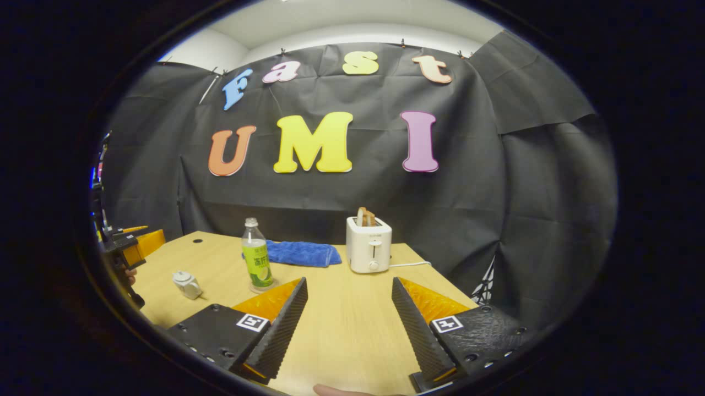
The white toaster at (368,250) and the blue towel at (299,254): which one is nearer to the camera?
white toaster
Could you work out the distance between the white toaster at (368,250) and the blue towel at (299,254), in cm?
28.7
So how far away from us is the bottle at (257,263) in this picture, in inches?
15.7
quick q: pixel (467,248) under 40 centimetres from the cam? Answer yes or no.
no
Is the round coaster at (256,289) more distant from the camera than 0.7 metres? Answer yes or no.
no
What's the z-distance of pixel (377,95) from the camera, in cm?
71.0
